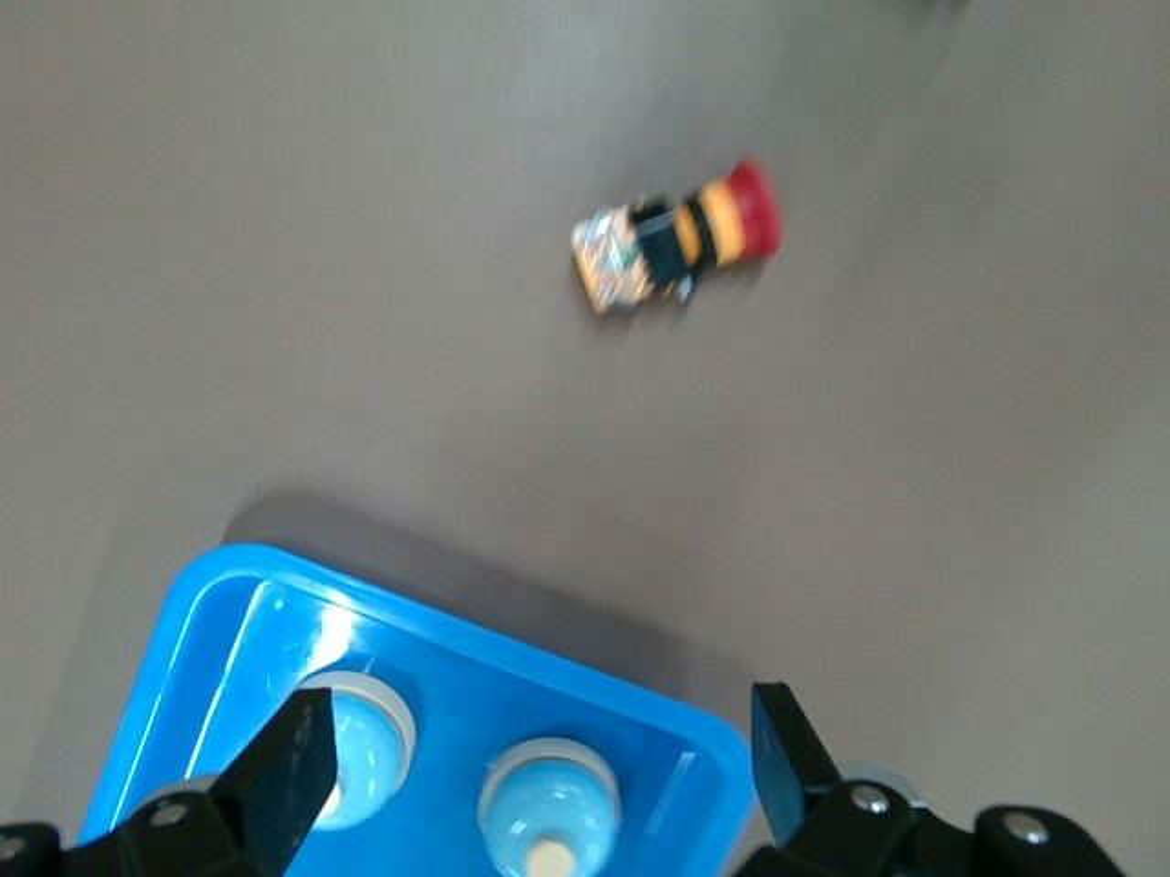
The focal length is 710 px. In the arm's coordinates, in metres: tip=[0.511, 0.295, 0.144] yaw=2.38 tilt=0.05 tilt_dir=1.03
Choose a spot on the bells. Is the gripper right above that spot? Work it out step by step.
Bells: pixel (357, 748)
Going straight down, the gripper lands at: (557, 522)
Gap right in the image ≈ -0.080 m
Gap up in the image ≈ -0.079 m
Image right, in the arm's axes = (cos(yaw), sin(yaw)) = (cos(2.38), sin(2.38)) = (-0.724, 0.690)
Image up, in the arm's axes = (-sin(yaw), cos(yaw)) = (-0.690, -0.724)
Move = gap right × image right + gap up × image up = -0.080 × (-0.724, 0.690) + (-0.079) × (-0.690, -0.724) = (0.112, 0.002) m
New position = tip + move = (0.511, 0.295) + (0.112, 0.002) = (0.623, 0.297) m
Length of the move = √(0.112² + 0.002²) = 0.112 m
Lined up (within 0.02 m)? 0.112 ≥ 0.02, so no
